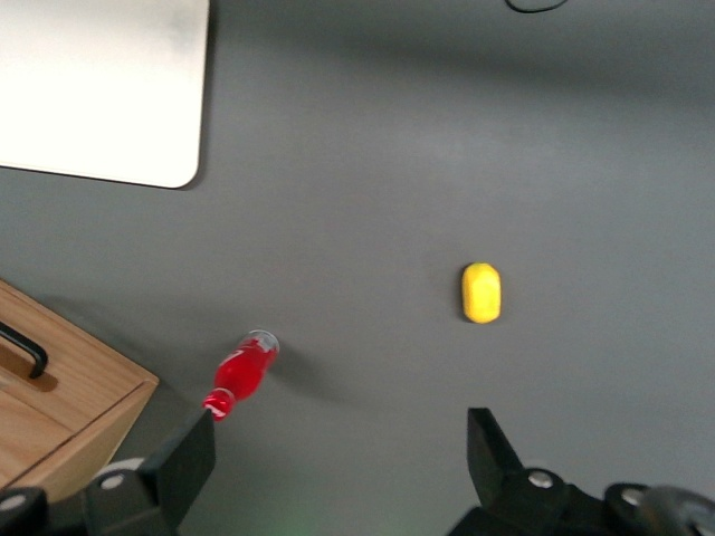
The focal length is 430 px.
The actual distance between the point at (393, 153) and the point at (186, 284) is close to 338 millimetres.
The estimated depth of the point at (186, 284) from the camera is 600 millimetres.
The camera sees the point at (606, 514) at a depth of 90 millimetres.
